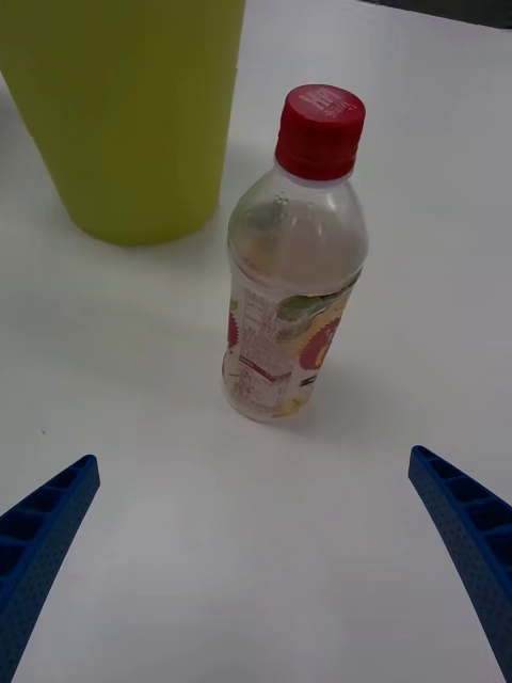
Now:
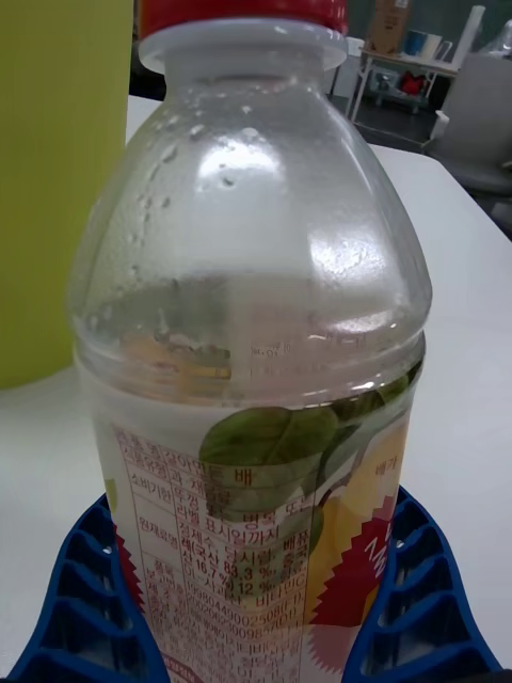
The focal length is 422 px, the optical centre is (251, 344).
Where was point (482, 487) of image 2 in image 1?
[452, 330]
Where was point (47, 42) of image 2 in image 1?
[202, 34]
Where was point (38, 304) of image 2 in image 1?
[182, 190]
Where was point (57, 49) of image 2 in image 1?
[207, 37]
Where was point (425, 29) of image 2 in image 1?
out of view
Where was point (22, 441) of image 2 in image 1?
[172, 271]
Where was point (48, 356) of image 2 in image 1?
[184, 223]
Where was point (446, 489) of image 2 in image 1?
[426, 328]
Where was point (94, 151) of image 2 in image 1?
[220, 91]
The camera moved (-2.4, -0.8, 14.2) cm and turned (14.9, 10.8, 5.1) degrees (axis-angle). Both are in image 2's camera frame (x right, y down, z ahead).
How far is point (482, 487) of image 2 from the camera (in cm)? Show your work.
In image 1: (452, 330)
Lens distortion: small
With the camera's turn undone = (452, 330) rotated by (-14.9, -10.8, -5.1) degrees = (367, 425)
Parallax in x = 367 - 482 = -115 px
Pixels from centre = 367 - 251 = 116 px
Depth = (focal length * move right - pixels from centre * move ahead) / parallax = (422 * (-2.4) - 116 * 14.2) / (-115) = (-1012.8 - 1647.2) / (-115) = -2660 / (-115) = 23.1 cm
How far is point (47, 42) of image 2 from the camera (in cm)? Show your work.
In image 1: (202, 34)
Lens distortion: too large to triangulate
Estimated depth ~ 15.1 cm
